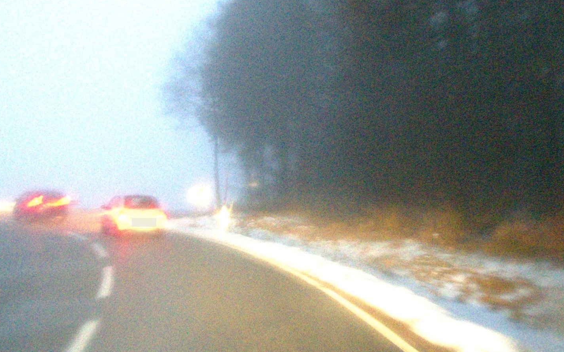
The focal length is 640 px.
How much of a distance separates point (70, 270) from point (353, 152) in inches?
488

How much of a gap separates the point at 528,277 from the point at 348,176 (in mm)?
17699

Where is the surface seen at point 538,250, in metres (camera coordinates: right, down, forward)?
(4.89, 1.35, 12.14)

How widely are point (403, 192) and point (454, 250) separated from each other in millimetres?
5673

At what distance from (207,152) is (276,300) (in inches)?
657

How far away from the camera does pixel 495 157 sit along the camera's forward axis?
15103 mm

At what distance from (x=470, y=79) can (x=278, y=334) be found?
35.8 ft

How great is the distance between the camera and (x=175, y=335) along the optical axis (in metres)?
6.93

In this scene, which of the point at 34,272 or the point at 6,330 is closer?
the point at 6,330

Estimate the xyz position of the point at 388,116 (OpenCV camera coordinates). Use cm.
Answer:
(336, -180, 2018)

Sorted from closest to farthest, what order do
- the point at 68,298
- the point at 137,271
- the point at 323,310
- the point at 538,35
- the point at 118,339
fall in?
1. the point at 118,339
2. the point at 323,310
3. the point at 68,298
4. the point at 137,271
5. the point at 538,35

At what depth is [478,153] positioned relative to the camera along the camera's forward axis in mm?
16152

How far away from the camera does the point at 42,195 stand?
30.2 meters

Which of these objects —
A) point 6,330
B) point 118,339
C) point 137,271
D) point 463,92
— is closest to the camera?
point 118,339

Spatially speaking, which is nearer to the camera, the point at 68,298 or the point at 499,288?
the point at 68,298

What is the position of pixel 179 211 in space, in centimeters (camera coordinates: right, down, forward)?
(-400, 131, 2495)

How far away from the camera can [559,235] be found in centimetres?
1204

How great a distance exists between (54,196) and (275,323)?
2544cm

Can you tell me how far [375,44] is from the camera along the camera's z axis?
19.0m

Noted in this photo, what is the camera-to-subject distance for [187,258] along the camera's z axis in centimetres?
1454

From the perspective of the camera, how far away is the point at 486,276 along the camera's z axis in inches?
453

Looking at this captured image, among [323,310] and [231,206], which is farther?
[231,206]

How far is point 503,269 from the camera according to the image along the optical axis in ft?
38.2
